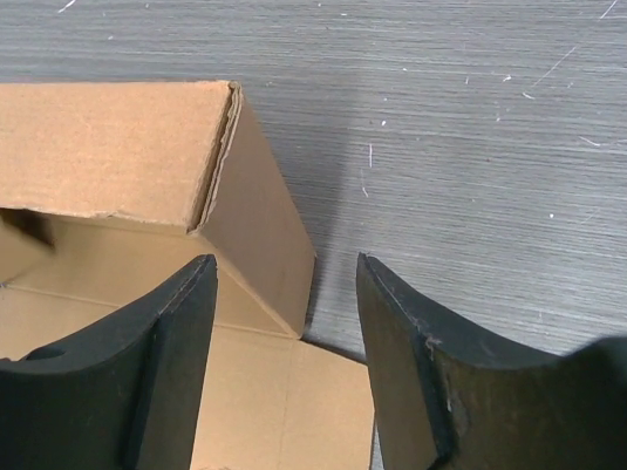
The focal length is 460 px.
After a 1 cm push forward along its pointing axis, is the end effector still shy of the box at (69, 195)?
yes

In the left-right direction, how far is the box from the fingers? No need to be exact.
left: 8 cm

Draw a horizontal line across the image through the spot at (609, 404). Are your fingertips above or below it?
above

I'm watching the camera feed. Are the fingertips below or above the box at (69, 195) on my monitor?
below

